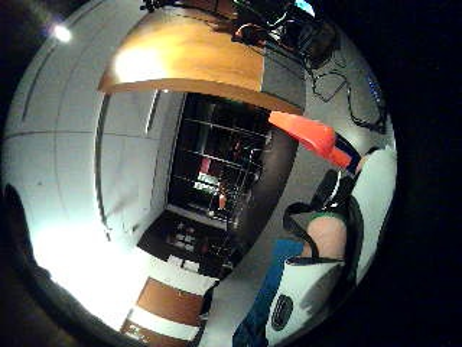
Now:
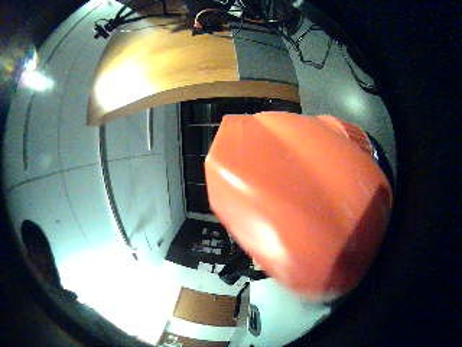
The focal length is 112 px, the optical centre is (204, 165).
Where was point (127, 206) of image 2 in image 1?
[111, 183]
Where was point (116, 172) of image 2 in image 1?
[108, 147]
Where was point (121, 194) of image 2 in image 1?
[108, 170]
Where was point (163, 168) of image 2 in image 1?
[154, 155]
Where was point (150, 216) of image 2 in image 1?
[131, 199]
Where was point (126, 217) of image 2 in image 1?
[107, 195]
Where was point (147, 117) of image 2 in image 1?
[152, 102]
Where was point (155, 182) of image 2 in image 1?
[143, 167]
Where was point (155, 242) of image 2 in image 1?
[130, 226]
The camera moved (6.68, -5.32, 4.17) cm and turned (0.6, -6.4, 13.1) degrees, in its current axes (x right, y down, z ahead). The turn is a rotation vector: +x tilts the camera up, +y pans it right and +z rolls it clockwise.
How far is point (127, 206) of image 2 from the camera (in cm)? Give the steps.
In image 1: (111, 183)
Lens distortion: too large to triangulate
Estimated depth ≈ 181.7 cm
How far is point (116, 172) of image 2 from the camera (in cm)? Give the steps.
In image 1: (108, 147)
Lens distortion: too large to triangulate
Estimated depth ≈ 159.5 cm
